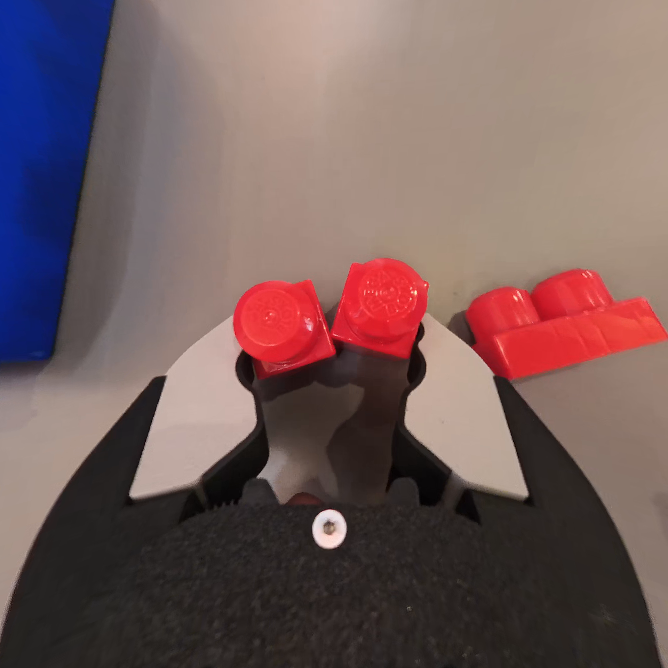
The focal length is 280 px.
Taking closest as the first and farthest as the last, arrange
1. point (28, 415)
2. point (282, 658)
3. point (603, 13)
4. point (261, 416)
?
1. point (282, 658)
2. point (261, 416)
3. point (28, 415)
4. point (603, 13)

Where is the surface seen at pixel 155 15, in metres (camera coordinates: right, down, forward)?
(-0.115, -0.206, 0.181)

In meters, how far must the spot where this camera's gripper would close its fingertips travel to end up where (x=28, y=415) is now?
0.165

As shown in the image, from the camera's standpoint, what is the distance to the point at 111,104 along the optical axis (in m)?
0.172

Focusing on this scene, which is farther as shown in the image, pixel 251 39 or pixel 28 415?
pixel 251 39

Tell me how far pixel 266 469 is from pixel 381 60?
243 mm

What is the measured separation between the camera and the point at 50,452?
141 mm

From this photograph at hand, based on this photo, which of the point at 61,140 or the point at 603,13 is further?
the point at 603,13

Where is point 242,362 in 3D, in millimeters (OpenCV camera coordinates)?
(-31, 10, 96)

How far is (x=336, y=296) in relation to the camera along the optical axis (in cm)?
14.9

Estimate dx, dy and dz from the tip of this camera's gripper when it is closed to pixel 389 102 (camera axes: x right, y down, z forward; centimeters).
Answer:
(3.4, -12.7, 2.2)

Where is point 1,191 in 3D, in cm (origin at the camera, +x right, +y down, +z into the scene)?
(-14.3, -6.1, 12.0)

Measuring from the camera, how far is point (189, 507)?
5.8 cm

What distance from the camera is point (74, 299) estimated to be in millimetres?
154

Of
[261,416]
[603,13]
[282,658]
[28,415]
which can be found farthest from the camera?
[603,13]

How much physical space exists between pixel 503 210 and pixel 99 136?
240 mm

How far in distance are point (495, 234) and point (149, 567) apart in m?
0.182

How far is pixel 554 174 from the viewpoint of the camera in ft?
0.508

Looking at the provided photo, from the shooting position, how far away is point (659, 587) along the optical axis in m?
0.123

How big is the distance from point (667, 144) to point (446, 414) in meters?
0.214

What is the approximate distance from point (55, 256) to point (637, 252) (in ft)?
0.999

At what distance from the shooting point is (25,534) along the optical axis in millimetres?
135

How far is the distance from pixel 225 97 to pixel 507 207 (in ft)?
0.583

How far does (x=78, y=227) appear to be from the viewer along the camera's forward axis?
0.160 meters

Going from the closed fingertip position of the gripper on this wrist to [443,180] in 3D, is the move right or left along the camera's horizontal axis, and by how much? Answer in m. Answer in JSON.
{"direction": "right", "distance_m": 0.062}

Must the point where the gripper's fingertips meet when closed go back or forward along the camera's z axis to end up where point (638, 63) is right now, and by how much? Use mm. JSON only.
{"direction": "forward", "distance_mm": 20}
